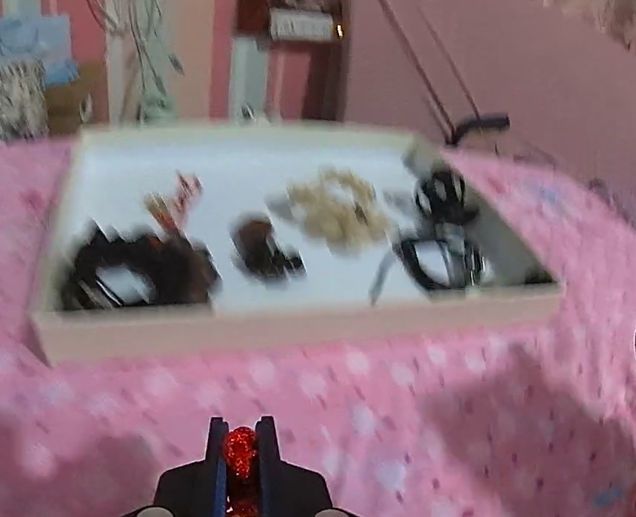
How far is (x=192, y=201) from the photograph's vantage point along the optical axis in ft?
1.105

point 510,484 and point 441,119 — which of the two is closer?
point 510,484

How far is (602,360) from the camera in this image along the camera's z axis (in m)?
0.283

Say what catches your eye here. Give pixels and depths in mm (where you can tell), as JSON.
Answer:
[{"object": "orange pendant", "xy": [240, 452], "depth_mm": 100}, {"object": "shallow white rectangular tray", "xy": [298, 334], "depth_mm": 232}, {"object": "small red-and-brown charm", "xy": [175, 204], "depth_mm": 330}, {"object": "dark beaded bracelet", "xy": [127, 278]}]

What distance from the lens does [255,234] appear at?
0.301 meters

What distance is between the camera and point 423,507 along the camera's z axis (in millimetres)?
178

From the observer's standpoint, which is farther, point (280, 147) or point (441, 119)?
point (441, 119)

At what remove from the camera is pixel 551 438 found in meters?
0.222

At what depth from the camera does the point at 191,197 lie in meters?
0.341

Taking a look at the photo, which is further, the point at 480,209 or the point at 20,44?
the point at 20,44

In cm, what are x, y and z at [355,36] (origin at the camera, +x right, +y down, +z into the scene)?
(9.8, -48.9, 92.5)

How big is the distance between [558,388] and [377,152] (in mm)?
287

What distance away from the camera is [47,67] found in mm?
709

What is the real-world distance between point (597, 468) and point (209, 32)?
3.426 feet

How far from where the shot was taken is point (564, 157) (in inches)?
49.72

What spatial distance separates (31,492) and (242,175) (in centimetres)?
29.5

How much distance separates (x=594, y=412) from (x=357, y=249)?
200mm

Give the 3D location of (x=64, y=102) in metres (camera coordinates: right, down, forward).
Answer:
(-0.434, -0.295, 0.692)
